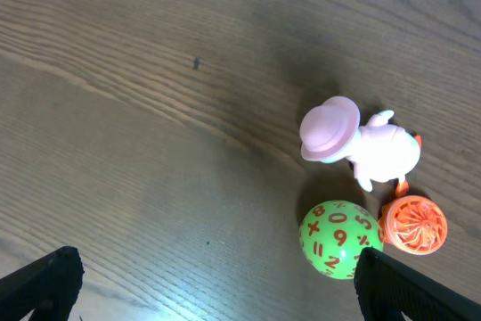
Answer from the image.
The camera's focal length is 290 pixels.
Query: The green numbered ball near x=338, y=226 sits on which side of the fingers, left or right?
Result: right
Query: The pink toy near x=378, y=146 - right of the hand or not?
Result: yes
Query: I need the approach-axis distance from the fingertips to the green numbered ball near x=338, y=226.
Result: 110 millimeters
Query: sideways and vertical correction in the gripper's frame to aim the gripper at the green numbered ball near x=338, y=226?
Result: right: 100 millimeters / down: 74 millimeters
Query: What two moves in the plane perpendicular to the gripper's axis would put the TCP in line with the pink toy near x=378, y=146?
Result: right: 149 millimeters / down: 30 millimeters
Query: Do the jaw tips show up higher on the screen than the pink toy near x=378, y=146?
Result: no
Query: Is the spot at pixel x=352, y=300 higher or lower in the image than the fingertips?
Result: lower
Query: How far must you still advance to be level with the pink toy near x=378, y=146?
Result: 167 millimeters
